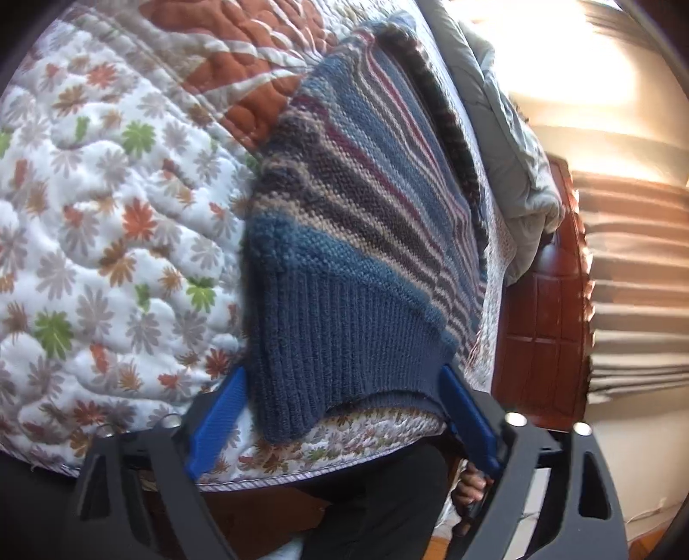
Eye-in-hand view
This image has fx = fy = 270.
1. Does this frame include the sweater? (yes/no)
yes
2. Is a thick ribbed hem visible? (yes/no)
yes
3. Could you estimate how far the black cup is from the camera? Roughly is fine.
not in the image
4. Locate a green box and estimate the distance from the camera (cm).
no green box in this image
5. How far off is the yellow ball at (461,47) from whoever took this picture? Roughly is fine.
not in this picture
